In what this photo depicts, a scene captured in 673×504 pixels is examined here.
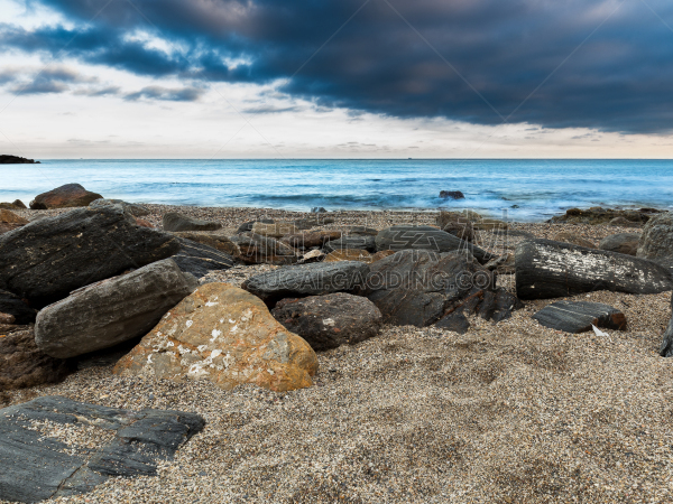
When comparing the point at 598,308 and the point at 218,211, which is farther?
the point at 218,211

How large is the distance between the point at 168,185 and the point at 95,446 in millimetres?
34022

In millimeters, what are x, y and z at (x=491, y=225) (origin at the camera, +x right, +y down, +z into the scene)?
(4803, -816, 12643)

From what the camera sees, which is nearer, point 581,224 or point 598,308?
point 598,308

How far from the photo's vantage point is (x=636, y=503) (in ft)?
5.77

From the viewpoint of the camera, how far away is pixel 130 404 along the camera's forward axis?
9.74 feet

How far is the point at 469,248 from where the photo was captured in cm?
704

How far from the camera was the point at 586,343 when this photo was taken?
3446 mm

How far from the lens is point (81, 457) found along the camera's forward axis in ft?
7.69

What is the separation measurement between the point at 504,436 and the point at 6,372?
346 centimetres

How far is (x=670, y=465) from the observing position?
1.93 meters

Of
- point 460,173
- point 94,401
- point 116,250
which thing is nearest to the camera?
point 94,401

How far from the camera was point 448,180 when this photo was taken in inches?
1438

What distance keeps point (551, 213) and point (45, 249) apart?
1844 cm

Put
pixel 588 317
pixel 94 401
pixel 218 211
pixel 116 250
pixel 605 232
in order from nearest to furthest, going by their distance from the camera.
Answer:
pixel 94 401 → pixel 588 317 → pixel 116 250 → pixel 605 232 → pixel 218 211

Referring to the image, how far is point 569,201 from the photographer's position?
22600 mm

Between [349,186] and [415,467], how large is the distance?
102ft

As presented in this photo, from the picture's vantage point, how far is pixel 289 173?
168 feet

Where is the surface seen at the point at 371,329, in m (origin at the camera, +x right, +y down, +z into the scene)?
(0.35, 0.74, 4.03)

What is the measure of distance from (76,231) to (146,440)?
8.57ft

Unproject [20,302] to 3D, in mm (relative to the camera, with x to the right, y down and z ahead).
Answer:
(-2971, 484, 4357)

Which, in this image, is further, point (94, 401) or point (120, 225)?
point (120, 225)

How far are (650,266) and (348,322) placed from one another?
12.3ft
